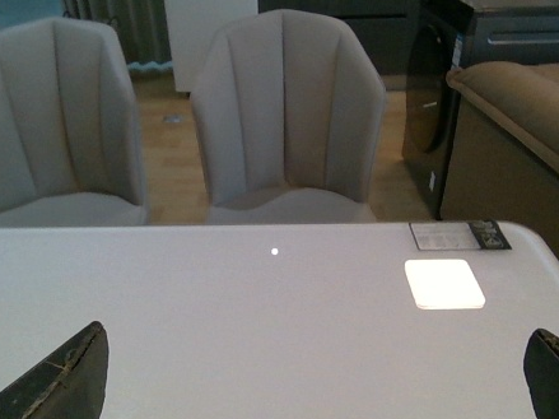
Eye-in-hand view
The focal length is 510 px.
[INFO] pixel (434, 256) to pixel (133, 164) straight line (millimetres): 875
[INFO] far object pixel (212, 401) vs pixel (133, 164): pixel (133, 164)
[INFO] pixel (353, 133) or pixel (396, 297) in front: pixel (396, 297)
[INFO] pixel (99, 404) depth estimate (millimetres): 94
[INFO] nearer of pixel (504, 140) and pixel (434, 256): pixel (434, 256)
